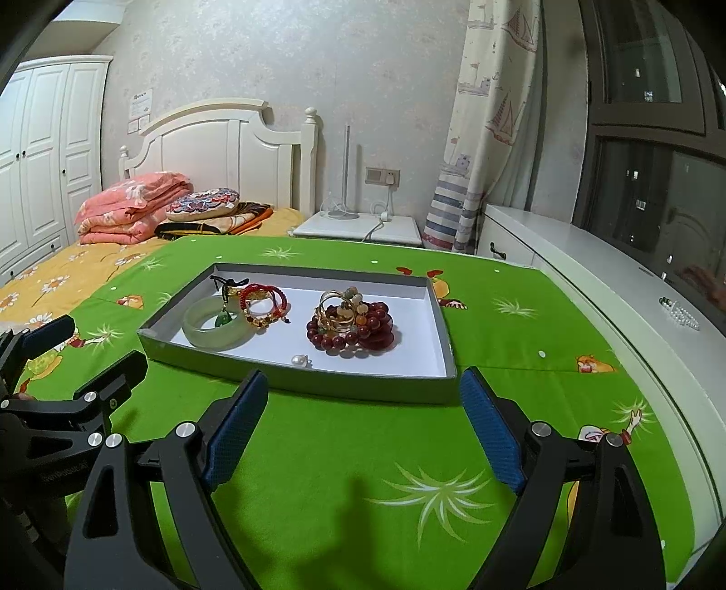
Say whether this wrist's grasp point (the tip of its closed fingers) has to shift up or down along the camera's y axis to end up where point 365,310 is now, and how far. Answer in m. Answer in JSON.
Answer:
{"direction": "up", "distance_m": 0.027}

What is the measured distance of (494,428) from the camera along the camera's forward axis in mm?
80

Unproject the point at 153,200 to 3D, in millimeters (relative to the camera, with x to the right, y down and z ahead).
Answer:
(-1102, -518, 1081)

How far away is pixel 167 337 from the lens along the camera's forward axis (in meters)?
0.247

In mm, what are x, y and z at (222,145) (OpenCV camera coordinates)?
(-811, -882, 1268)

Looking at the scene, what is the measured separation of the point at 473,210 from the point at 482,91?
54.6cm

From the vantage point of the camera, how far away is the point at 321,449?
6.79 inches

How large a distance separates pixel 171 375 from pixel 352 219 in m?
1.203

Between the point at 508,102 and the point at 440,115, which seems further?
the point at 440,115

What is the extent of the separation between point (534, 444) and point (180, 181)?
183.5cm

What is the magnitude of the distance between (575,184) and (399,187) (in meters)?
0.871

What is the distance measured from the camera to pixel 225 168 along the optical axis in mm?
1341

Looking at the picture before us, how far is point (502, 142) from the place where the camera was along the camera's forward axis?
0.735 m

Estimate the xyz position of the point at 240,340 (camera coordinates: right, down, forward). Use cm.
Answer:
(-12.5, 4.0, 26.0)

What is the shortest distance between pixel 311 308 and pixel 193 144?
164.7cm

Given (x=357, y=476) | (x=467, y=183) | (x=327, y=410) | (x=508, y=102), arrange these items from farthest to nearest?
1. (x=467, y=183)
2. (x=508, y=102)
3. (x=327, y=410)
4. (x=357, y=476)

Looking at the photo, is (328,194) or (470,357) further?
(328,194)

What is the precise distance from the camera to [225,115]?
1172mm

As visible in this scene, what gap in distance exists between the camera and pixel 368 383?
201 millimetres

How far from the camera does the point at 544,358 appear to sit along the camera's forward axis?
0.263 metres

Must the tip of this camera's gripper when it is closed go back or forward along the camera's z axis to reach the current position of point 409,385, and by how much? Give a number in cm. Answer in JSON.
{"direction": "forward", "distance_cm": 7.1}

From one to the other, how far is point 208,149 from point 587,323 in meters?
1.824

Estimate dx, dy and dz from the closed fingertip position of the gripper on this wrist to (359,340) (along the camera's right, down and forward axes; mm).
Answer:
(-6, 0, 127)

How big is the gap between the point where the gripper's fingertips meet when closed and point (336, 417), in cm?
8.9

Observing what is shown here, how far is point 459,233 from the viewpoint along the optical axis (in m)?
0.942

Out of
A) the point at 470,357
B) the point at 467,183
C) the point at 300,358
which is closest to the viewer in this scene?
the point at 300,358
